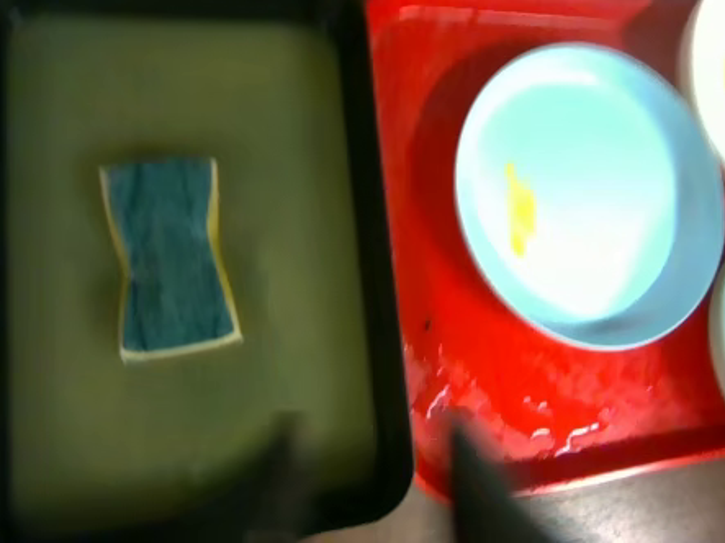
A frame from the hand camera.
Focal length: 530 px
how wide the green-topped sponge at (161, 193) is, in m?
0.044 m

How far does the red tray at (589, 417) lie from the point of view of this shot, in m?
0.318 m

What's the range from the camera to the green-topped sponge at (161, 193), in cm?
25.0 cm

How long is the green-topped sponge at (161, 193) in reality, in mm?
90 mm

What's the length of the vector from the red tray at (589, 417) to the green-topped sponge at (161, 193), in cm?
27.2 cm

